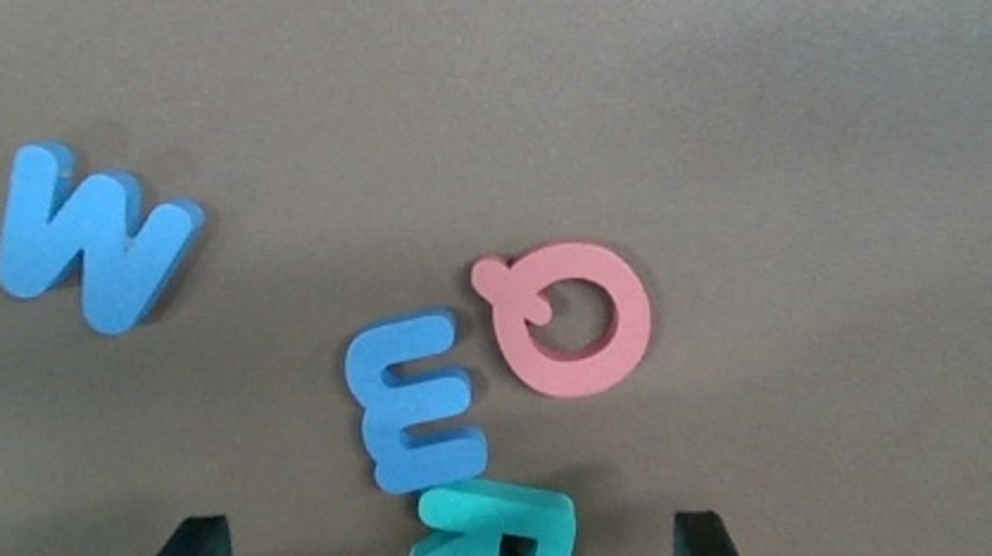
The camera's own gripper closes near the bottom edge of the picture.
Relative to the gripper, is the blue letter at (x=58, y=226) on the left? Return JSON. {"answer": true}
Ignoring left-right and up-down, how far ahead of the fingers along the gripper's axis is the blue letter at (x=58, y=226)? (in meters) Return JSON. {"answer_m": 0.029}
